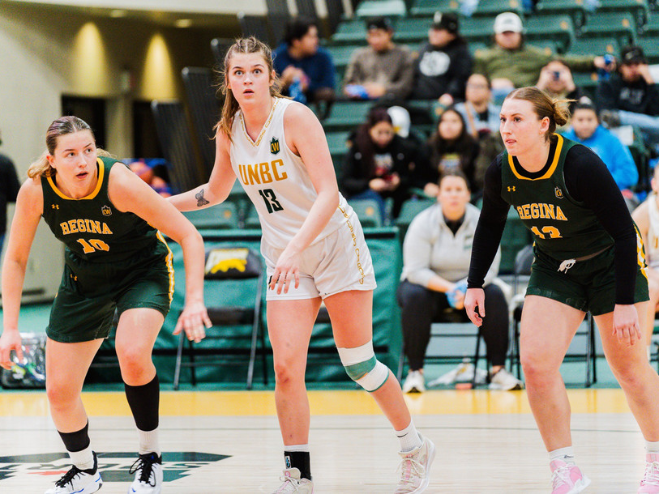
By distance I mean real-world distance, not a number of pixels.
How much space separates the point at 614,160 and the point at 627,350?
26.9 feet

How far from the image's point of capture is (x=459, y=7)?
2380cm

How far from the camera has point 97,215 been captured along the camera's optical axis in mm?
6718

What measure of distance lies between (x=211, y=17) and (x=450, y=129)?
11994 mm

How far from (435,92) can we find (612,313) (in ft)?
40.2

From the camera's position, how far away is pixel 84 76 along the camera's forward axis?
86.8 ft

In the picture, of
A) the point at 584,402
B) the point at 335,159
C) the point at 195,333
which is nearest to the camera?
the point at 195,333

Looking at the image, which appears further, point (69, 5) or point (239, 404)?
point (69, 5)

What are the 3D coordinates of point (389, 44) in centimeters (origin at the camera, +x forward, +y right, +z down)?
(1884, 59, -200)

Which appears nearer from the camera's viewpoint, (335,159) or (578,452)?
(578,452)

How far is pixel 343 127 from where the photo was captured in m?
18.8

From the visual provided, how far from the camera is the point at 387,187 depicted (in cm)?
1577

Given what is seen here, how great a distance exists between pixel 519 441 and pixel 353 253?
244 cm

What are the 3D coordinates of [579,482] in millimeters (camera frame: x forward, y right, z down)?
(6506, 854, 803)

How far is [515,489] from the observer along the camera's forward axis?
7.09m

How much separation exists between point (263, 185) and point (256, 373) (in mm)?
6902

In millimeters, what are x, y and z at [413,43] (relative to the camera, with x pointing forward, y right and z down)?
(22355, 988, -2388)

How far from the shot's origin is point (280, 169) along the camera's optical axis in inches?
261

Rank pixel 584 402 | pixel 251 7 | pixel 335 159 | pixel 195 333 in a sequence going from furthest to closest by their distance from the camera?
1. pixel 251 7
2. pixel 335 159
3. pixel 584 402
4. pixel 195 333

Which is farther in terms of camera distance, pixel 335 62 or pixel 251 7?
pixel 251 7

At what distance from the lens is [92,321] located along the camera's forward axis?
6927mm

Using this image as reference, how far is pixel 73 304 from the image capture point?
273 inches

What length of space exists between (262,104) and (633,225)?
1.35 m
